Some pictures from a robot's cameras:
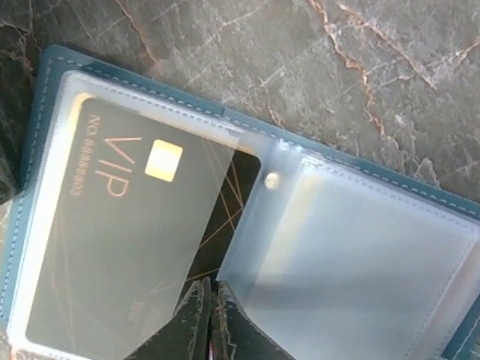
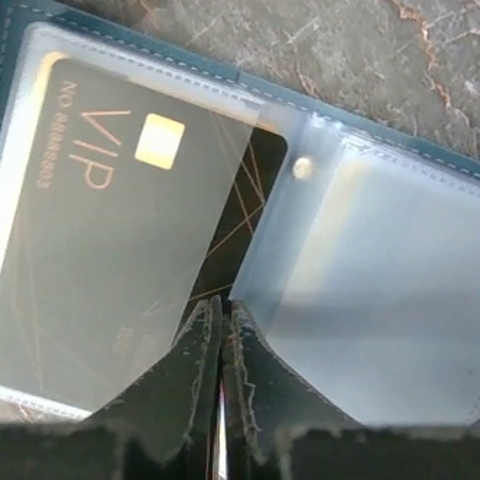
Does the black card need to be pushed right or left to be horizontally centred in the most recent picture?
right
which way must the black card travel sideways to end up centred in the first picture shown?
right
